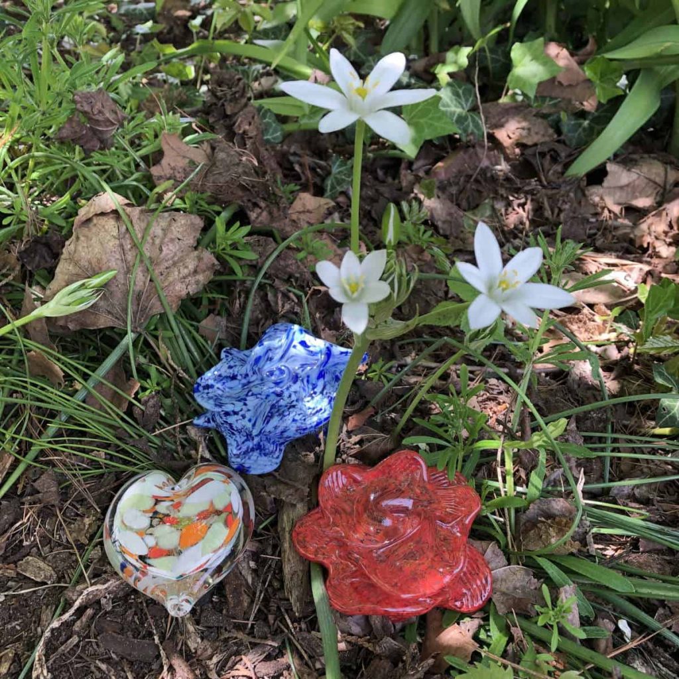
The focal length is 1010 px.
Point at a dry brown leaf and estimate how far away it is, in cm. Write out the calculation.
Pixel: (121, 256)
Opposite edges: (50, 284), (204, 249)
Size in pixels = sqrt((204 - 50)^2 + (284 - 249)^2) = 158 px
Real size: about 7.1 cm
Distance = focal length * real size / size in pixels = 1010 * 7.1 / 158 = 45.4 cm
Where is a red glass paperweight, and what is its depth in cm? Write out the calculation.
Pixel: (396, 538)
Opposite edges: (313, 510), (489, 575)
Size in pixels = sqrt((489 - 313)^2 + (575 - 510)^2) = 188 px
Real size: about 7.3 cm
Distance = focal length * real size / size in pixels = 1010 * 7.3 / 188 = 39.2 cm
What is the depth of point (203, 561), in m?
0.387
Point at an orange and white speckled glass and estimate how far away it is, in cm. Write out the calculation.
Pixel: (178, 533)
Opposite edges: (119, 572), (246, 487)
Size in pixels = sqrt((246 - 119)^2 + (572 - 487)^2) = 153 px
Real size: about 6.0 cm
Distance = focal length * real size / size in pixels = 1010 * 6.0 / 153 = 39.6 cm
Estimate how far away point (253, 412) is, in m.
0.421
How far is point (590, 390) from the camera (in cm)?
47.1
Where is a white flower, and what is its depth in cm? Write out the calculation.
Pixel: (362, 96)
Opposite edges: (280, 88), (432, 95)
Size in pixels = sqrt((432 - 280)^2 + (95 - 88)^2) = 152 px
Real size: about 5.2 cm
Distance = focal length * real size / size in pixels = 1010 * 5.2 / 152 = 34.6 cm
